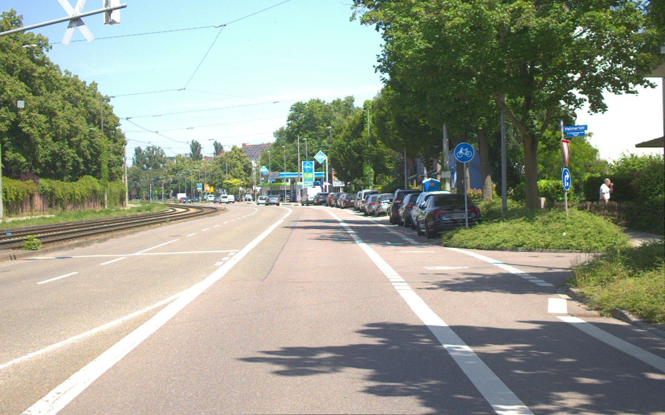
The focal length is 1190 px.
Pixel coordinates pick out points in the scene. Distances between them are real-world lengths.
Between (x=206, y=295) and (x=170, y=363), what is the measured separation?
7.02 meters

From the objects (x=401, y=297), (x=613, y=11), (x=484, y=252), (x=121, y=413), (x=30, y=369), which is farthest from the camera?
(x=613, y=11)

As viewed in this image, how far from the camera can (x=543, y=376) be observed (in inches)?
399

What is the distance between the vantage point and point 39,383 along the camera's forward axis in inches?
377

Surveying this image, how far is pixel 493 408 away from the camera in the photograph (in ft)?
27.8

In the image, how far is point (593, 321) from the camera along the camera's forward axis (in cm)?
1472

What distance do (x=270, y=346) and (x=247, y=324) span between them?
7.14 ft

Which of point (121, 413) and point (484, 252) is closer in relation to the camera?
point (121, 413)

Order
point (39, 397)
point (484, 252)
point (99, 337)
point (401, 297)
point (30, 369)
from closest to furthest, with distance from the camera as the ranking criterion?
1. point (39, 397)
2. point (30, 369)
3. point (99, 337)
4. point (401, 297)
5. point (484, 252)

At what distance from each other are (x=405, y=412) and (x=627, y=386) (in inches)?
89.8

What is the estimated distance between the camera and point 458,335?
42.5 ft

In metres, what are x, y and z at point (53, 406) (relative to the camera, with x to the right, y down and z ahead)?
(-1.99, 1.46, 8.53)

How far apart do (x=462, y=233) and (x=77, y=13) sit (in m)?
13.2

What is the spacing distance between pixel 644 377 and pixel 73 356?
524 centimetres

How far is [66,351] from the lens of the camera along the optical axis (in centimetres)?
1155

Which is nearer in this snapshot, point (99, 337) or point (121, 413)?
point (121, 413)

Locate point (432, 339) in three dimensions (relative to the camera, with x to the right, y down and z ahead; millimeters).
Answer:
(1077, 1428, 12486)

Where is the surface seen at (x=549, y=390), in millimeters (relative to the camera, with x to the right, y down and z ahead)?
(1716, 1462, 9307)

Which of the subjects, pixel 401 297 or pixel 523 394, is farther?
pixel 401 297

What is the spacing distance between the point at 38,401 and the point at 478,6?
2733 cm

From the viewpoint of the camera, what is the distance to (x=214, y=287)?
755 inches

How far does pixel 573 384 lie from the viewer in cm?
968

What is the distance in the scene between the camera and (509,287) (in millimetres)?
19305
